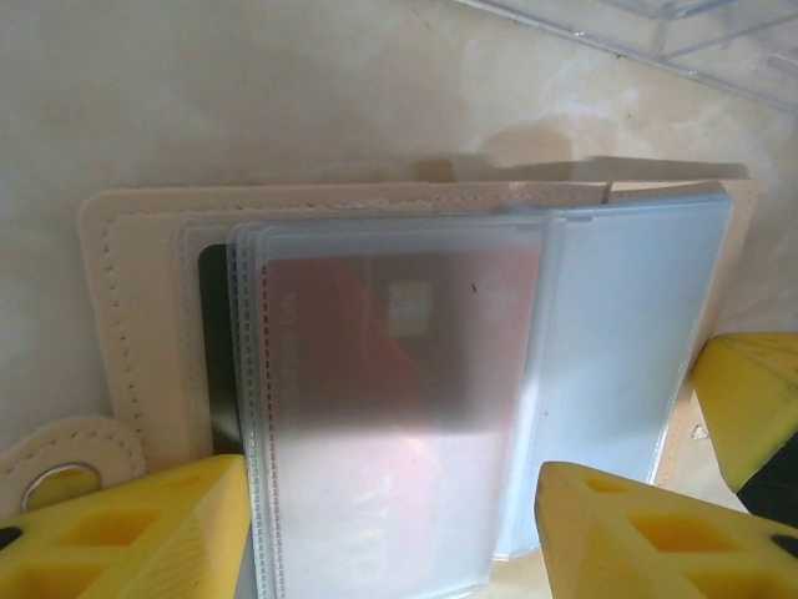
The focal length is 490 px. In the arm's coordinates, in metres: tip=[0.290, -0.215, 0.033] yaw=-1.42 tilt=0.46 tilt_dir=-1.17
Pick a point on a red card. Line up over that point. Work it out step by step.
Red card: pixel (399, 362)
Where the gripper would land: (373, 452)
Gap right in the image: about 0.005 m
Gap up in the image: about 0.020 m
Image right, in the arm's axes = (cos(yaw), sin(yaw)) = (cos(-1.42), sin(-1.42)) = (0.150, -0.989)
Image up, in the arm's axes = (-sin(yaw), cos(yaw)) = (0.989, 0.150)
Move = gap right * image right + gap up * image up = 0.005 * (0.150, -0.989) + 0.020 * (0.989, 0.150) = (0.021, -0.002) m
Target = tip + move = (0.290, -0.215) + (0.021, -0.002) = (0.311, -0.217) m
Distance to move = sqrt(0.021^2 + (-0.002)^2) = 0.021 m
Lined up already (within 0.02 m)? 0.021 >= 0.02, so no
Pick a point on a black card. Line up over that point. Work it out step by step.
Black card: pixel (215, 350)
Where the gripper would land: (373, 452)
Gap right in the image: about -0.028 m
Gap up in the image: about 0.027 m
Image right, in the arm's axes = (cos(yaw), sin(yaw)) = (cos(-1.42), sin(-1.42)) = (0.150, -0.989)
Image up, in the arm's axes = (-sin(yaw), cos(yaw)) = (0.989, 0.150)
Move = gap right * image right + gap up * image up = -0.028 * (0.150, -0.989) + 0.027 * (0.989, 0.150) = (0.023, 0.032) m
Target = tip + move = (0.290, -0.215) + (0.023, 0.032) = (0.313, -0.183) m
Distance to move = sqrt(0.023^2 + 0.032^2) = 0.039 m
Lined up already (within 0.02 m)? 0.039 >= 0.02, so no
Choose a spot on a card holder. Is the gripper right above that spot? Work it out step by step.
Card holder: pixel (137, 311)
Where the gripper would land: (373, 452)
Gap right in the image: about -0.039 m
Gap up in the image: about 0.034 m
Image right, in the arm's axes = (cos(yaw), sin(yaw)) = (cos(-1.42), sin(-1.42)) = (0.150, -0.989)
Image up, in the arm's axes = (-sin(yaw), cos(yaw)) = (0.989, 0.150)
Move = gap right * image right + gap up * image up = -0.039 * (0.150, -0.989) + 0.034 * (0.989, 0.150) = (0.028, 0.044) m
Target = tip + move = (0.290, -0.215) + (0.028, 0.044) = (0.318, -0.171) m
Distance to move = sqrt(0.028^2 + 0.044^2) = 0.052 m
Lined up (within 0.02 m)? 0.052 >= 0.02, so no
